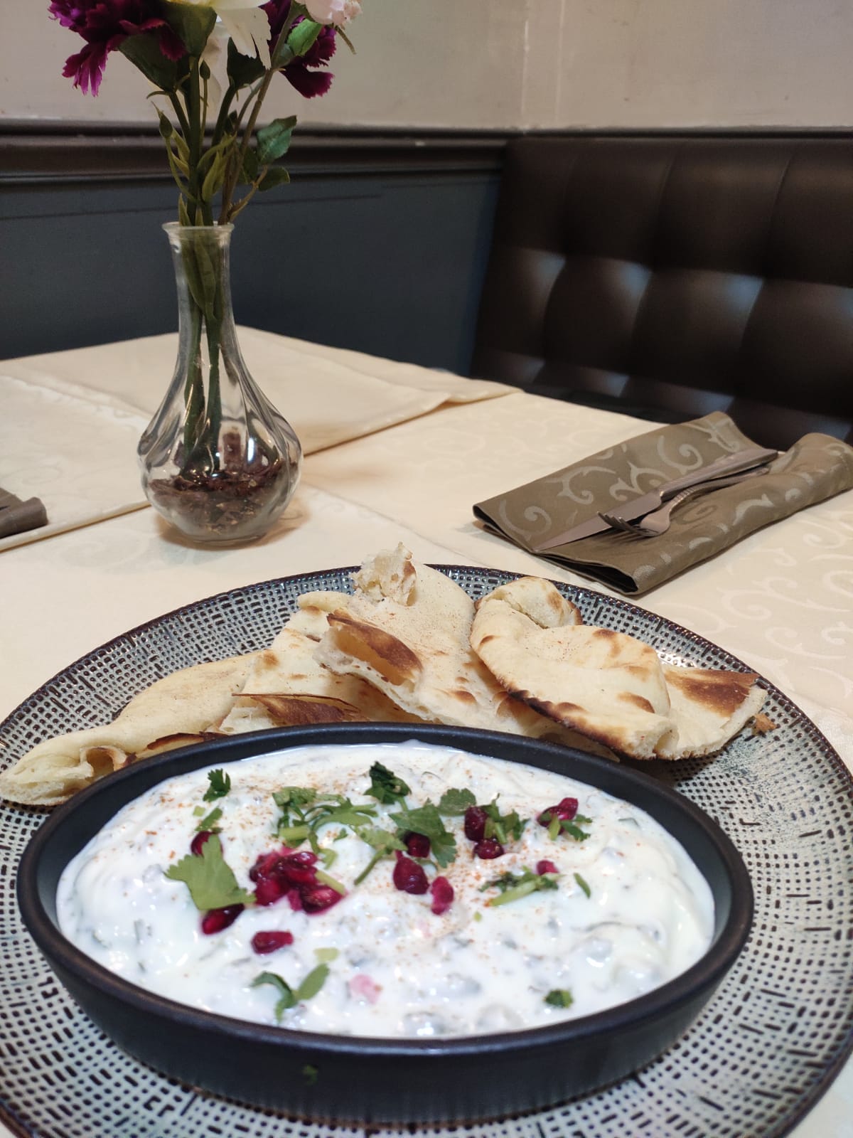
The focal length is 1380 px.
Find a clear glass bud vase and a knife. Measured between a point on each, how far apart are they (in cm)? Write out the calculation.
Clear glass bud vase: pixel (215, 413), depth: about 70.4 cm
Knife: pixel (663, 494), depth: about 75.7 cm
Offset in the image plane: about 24.2 cm
Depth offset = 75.7 - 70.4 = 5.3 cm
Distance = sqrt(offset in the image plane^2 + depth offset^2) = sqrt(24.2^2 + 5.3^2) = 24.8 cm
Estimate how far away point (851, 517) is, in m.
0.766
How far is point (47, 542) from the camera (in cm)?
73.1
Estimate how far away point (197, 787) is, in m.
0.490
